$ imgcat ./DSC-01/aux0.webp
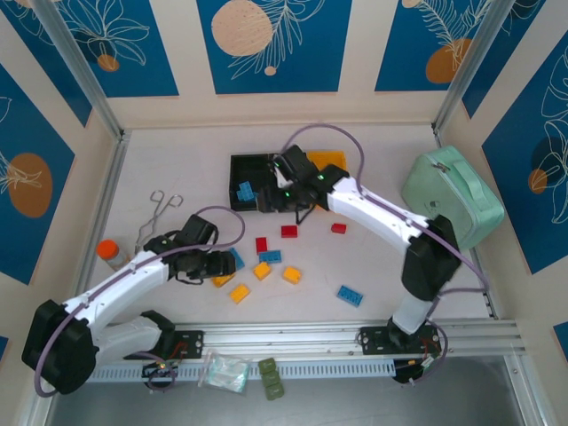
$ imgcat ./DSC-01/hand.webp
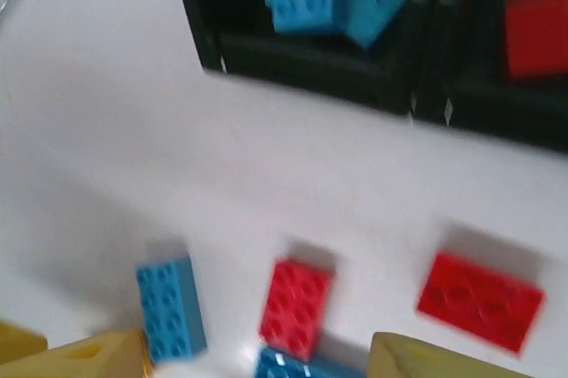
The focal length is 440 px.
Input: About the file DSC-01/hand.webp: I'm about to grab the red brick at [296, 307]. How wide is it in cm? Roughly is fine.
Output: 3 centimeters
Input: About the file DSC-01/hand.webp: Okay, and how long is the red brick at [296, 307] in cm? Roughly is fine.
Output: 5 centimeters
